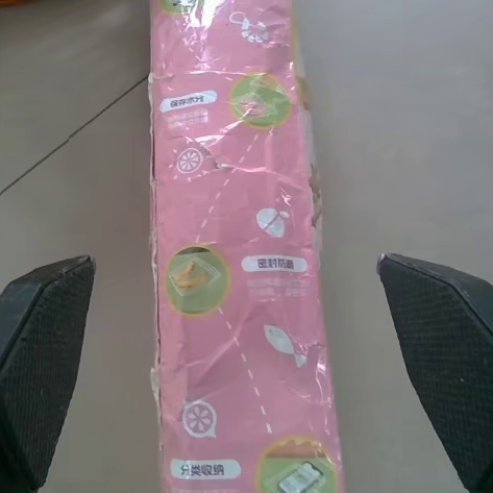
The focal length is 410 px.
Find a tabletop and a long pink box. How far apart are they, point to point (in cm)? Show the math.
Tabletop: at (432, 134), depth ≈ 19.9 cm
Long pink box: at (238, 261), depth ≈ 12.9 cm
Offset in the image plane ≈ 11.7 cm
Depth offset = 19.9 - 12.9 = 7.0 cm
Straight-line distance = sqrt(offset in the image plane^2 + depth offset^2) = sqrt(11.7^2 + 7.0^2) = 13.6 cm
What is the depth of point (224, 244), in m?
0.131
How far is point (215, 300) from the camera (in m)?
0.127
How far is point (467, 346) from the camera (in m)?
0.068
